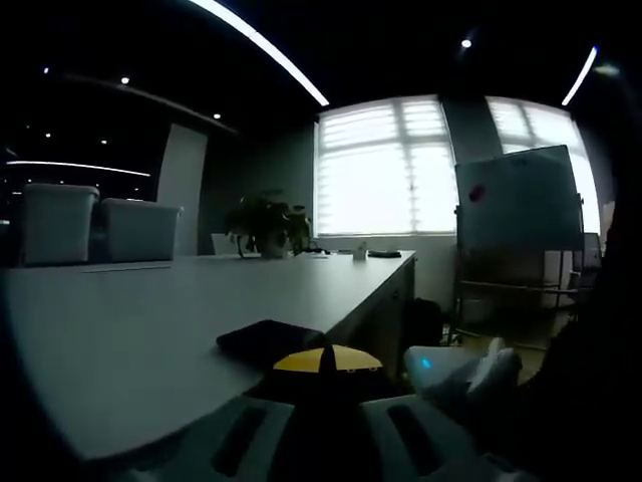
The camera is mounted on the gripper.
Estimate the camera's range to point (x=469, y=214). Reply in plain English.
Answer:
It's roughly 1.17 metres from the lens.
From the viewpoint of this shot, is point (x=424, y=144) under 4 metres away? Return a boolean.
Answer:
True
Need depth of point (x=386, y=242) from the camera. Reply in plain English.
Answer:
Somewhere near 2.05 metres.
